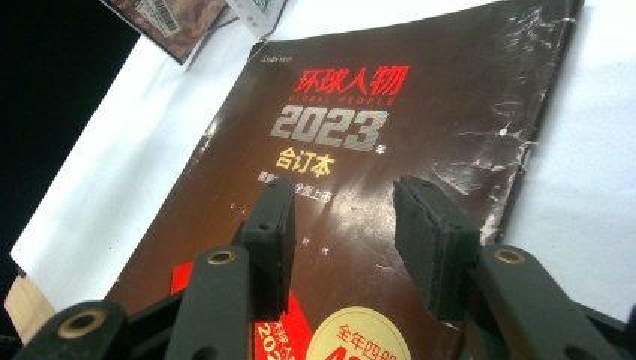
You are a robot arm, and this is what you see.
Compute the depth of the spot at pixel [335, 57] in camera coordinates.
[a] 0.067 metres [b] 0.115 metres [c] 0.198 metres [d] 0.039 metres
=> c
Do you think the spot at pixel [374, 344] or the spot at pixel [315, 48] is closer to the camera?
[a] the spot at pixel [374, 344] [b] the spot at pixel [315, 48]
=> a
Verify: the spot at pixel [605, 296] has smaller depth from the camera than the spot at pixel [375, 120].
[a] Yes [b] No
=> a
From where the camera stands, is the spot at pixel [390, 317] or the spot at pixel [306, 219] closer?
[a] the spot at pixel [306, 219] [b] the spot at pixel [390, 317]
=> b
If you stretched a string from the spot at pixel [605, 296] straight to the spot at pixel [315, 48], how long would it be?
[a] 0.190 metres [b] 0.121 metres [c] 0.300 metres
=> a
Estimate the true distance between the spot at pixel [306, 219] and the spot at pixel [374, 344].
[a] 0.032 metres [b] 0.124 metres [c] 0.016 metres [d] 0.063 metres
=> d
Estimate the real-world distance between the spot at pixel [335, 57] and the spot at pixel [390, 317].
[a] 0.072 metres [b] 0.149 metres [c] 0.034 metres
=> b
